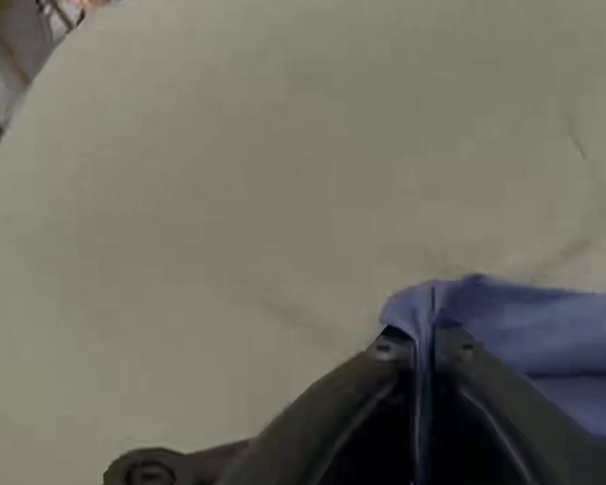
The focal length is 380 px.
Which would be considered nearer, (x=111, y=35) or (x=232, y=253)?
(x=232, y=253)

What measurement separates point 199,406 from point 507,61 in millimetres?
262

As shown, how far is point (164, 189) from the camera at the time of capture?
28.0 centimetres

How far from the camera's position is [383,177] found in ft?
0.629

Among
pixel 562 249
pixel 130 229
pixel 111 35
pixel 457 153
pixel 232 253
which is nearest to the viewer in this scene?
pixel 562 249

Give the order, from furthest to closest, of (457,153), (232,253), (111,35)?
(111,35), (232,253), (457,153)

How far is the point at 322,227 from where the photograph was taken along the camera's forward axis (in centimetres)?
19.8

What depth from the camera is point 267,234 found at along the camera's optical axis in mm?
214

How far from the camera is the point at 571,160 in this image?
0.476 ft

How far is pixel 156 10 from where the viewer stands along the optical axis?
0.526m

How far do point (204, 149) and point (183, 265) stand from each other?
0.091 m

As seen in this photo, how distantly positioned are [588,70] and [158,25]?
21.21 inches

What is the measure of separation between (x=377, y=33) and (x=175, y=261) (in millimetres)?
211

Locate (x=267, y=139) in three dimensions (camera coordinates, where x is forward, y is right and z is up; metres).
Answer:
(0.247, -0.025, 0.066)

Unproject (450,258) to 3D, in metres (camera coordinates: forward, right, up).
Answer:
(0.159, 0.064, -0.008)

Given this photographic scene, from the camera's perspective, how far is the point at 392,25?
241mm

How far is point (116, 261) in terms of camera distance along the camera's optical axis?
0.902ft

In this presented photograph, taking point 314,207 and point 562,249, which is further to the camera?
point 314,207

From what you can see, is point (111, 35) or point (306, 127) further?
point (111, 35)

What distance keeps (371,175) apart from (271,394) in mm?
121

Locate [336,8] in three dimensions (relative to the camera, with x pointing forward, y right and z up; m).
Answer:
(0.285, 0.019, 0.199)

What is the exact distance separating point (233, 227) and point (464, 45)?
18.4cm

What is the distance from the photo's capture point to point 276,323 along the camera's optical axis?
0.190 meters
